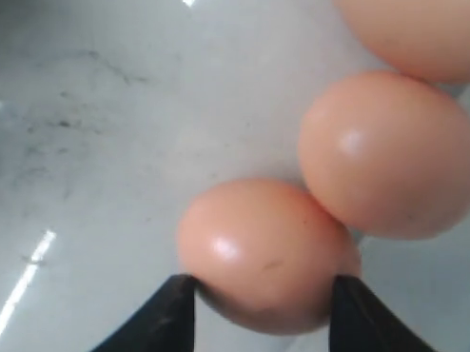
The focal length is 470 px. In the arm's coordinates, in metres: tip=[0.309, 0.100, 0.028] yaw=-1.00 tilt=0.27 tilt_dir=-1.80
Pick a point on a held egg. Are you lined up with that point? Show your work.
Held egg: pixel (262, 251)
Spot straight below the gripper: (265, 308)
Error right in the image ≈ -0.001 m
Error up in the image ≈ 0.017 m
Image right, in the arm's axes = (cos(yaw), sin(yaw)) = (cos(-1.00), sin(-1.00)) = (0.540, -0.841)
Image up, in the arm's axes = (-sin(yaw), cos(yaw)) = (0.841, 0.540)
Move = error right · image right + error up · image up = -0.001 · (0.540, -0.841) + 0.017 · (0.841, 0.540) = (0.014, 0.010) m
Goal = tip + move = (0.309, 0.100) + (0.014, 0.010) = (0.323, 0.110) m
Length of the move = √(0.014² + 0.010²) = 0.017 m
Lined up (within 0.02 m)? 0.017 < 0.02, so yes
